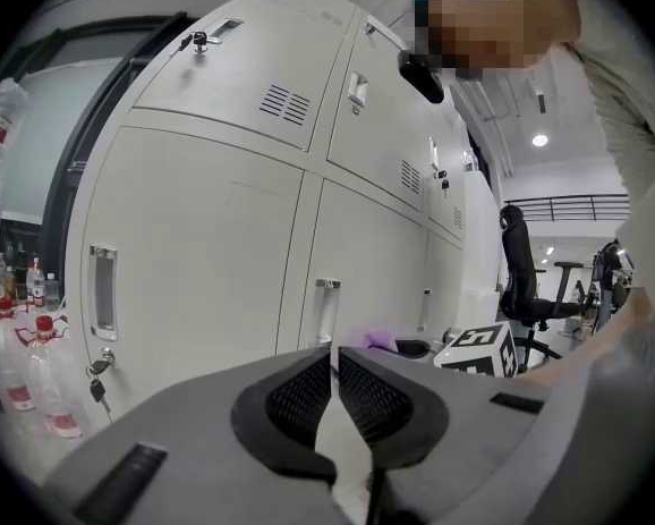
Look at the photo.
Operator: Pixel 423,310 is how far from the camera? I need it in mm. Reply in plain English.
Robot: Maybe 381 mm.
Operator: Please report the distance between the lens and pixel 331,321. I need it in mm. Reply in plain English.
Robot: 252 mm.
Operator: In this photo, does pixel 197,157 lie less than 100 mm from the point the shot was taken from?
Robot: Nope.
Operator: What's the depth to pixel 459,315? I need it in mm. Reply in plain English.
Robot: Close to 514 mm.
Operator: What's the depth to pixel 279,218? I need it in mm. Reply in plain English.
Robot: Roughly 208 mm.
Operator: How far from pixel 423,310 is pixel 279,218? I need it in mm. Reply in plain English.
Robot: Somewhere around 386 mm.
